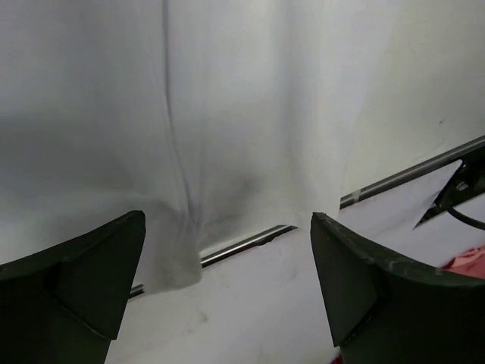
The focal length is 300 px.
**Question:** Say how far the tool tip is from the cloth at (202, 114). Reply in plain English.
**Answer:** The cloth at (202, 114) lies roughly 5.3 cm from the fingertips.

